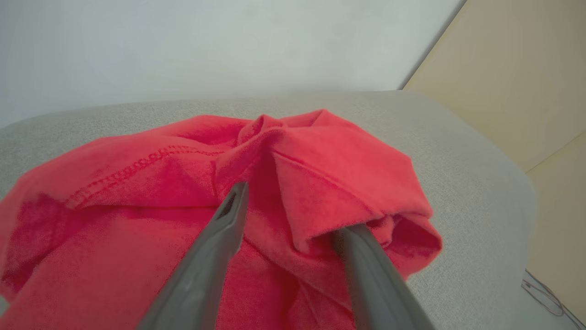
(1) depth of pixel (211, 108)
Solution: approx. 0.267 m
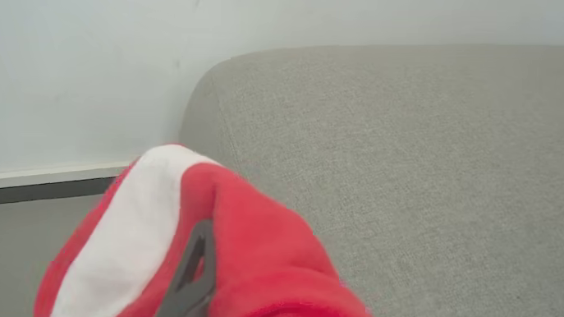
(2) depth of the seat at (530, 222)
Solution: approx. 0.311 m
